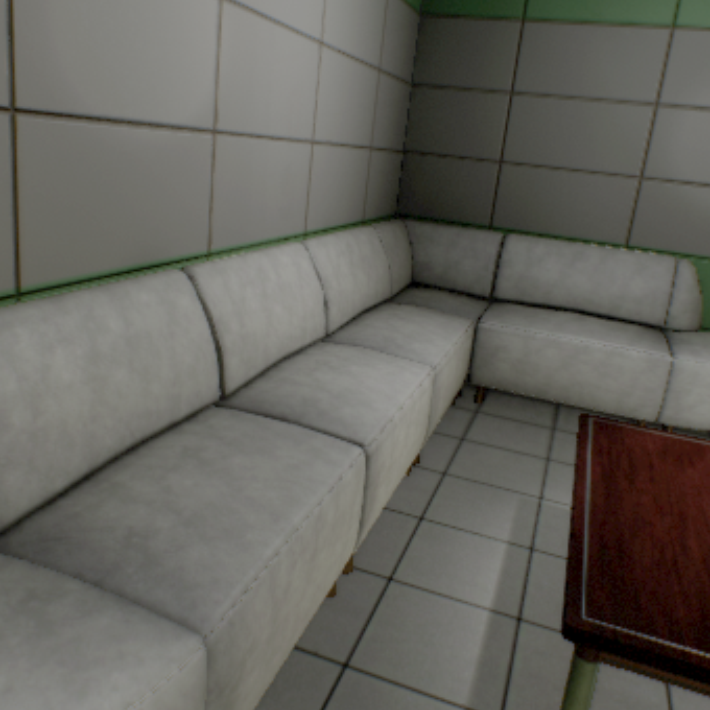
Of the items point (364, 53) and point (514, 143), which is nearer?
point (364, 53)

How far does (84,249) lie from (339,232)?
6.73ft

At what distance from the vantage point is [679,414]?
417cm

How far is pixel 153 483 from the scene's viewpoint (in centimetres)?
189

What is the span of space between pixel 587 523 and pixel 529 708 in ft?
1.95

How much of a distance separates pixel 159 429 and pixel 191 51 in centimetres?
136

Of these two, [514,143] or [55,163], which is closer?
[55,163]

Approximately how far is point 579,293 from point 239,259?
112 inches

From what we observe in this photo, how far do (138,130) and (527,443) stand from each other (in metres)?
2.85

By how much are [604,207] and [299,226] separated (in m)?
2.48

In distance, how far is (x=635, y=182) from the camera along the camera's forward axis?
473 centimetres

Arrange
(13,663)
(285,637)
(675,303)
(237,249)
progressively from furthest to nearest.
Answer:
(675,303) → (237,249) → (285,637) → (13,663)

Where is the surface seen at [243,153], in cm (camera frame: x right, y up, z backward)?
(-49, 89, -289)

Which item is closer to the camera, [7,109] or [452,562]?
[7,109]

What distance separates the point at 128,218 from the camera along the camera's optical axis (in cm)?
226

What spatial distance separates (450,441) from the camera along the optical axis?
156 inches

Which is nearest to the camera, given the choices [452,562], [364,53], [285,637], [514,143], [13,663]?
[13,663]

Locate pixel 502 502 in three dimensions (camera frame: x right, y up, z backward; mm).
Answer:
(728, -721, -3334)

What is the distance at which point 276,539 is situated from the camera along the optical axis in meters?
1.78

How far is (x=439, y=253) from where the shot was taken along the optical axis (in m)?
5.06

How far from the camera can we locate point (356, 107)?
405 centimetres

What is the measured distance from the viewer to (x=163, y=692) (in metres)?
1.33

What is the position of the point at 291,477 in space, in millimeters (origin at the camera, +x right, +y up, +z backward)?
(-195, -369, -2062)
